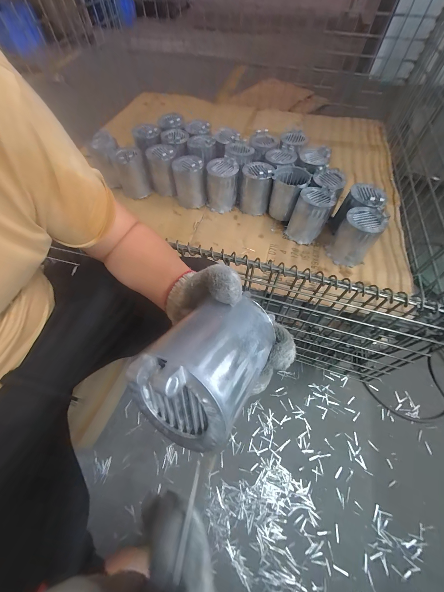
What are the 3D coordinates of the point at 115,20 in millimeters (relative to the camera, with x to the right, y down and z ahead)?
(-391, -1009, 832)

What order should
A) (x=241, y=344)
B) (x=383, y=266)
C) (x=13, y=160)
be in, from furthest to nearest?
(x=383, y=266) → (x=13, y=160) → (x=241, y=344)

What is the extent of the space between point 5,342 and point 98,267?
0.643 ft

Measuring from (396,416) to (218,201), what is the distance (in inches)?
34.54

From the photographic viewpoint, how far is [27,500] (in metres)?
0.304

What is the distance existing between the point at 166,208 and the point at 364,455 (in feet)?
3.115

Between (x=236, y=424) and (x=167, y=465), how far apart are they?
0.239 meters

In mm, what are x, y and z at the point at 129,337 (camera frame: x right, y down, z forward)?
(-191, 85, 470)

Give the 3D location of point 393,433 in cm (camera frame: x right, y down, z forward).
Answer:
(53.3, 42.7, 70.6)

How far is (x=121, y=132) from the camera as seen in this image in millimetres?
1071

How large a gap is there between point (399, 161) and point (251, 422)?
0.987 meters

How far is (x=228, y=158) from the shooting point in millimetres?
617

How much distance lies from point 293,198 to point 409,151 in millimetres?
471

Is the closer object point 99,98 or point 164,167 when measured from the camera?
point 164,167

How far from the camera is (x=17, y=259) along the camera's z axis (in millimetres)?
244

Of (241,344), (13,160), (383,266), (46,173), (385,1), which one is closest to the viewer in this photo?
(241,344)

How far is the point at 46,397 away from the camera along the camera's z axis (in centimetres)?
38.2

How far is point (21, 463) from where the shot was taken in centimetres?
32.7

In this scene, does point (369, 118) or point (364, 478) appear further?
point (369, 118)

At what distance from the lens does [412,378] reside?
2.501ft

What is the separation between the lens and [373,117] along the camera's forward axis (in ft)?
3.154

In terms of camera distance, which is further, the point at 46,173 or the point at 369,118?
the point at 369,118

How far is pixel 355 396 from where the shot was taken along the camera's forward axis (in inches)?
30.28
